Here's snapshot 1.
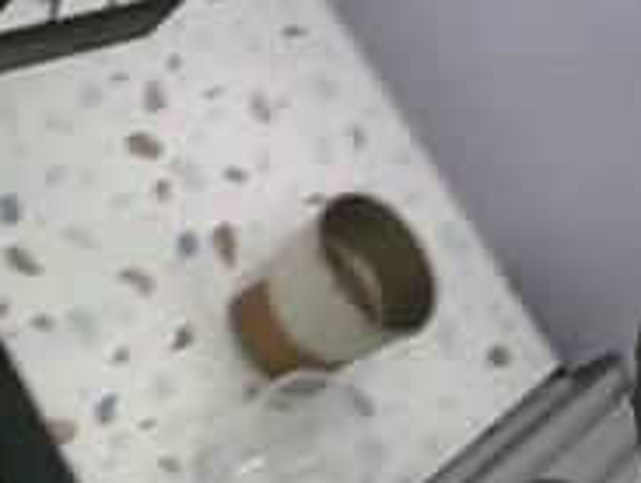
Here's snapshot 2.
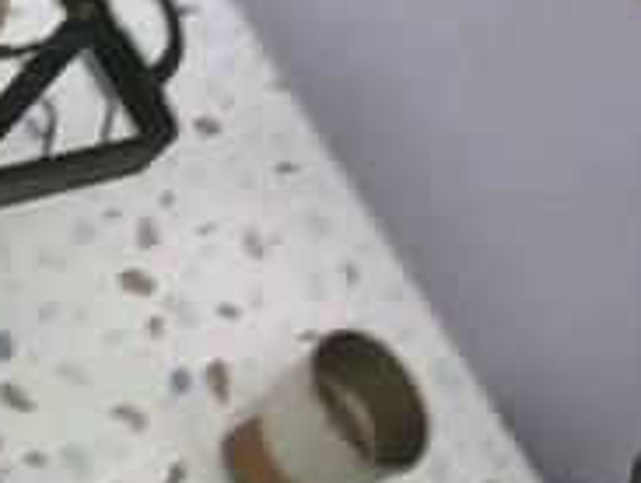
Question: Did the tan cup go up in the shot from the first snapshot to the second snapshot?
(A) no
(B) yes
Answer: A

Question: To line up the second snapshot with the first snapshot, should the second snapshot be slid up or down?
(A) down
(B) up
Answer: B

